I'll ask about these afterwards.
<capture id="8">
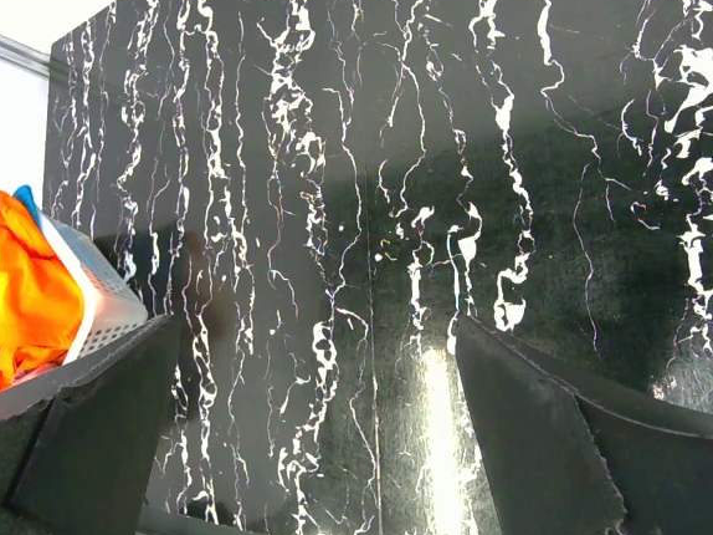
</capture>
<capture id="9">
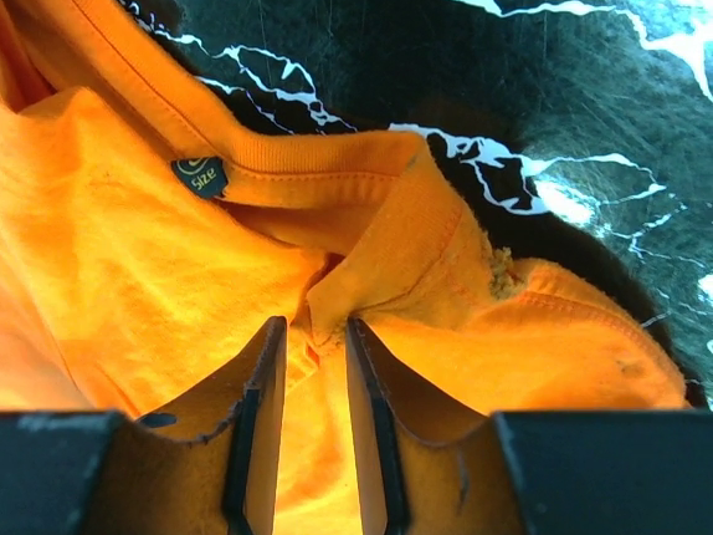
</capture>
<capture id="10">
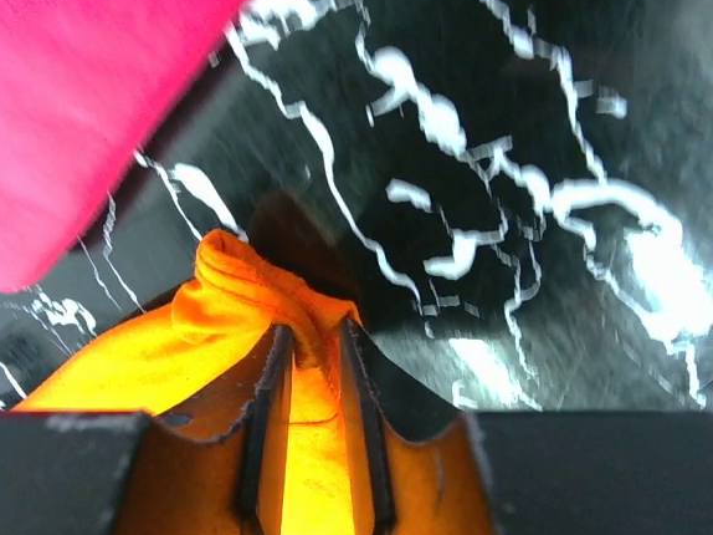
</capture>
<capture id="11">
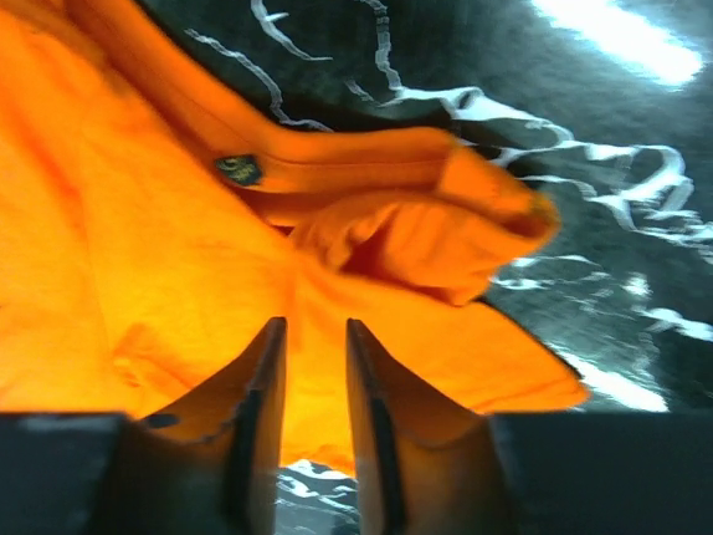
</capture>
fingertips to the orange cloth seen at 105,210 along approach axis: 2.4 inches.
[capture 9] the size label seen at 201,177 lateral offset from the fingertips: 1.3 inches left.
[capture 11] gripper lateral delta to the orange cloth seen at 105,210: 3.3 inches left.
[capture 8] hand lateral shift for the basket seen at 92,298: 9.0 inches left.
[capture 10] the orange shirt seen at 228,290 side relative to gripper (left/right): Left.
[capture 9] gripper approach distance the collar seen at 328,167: 1.0 inches.
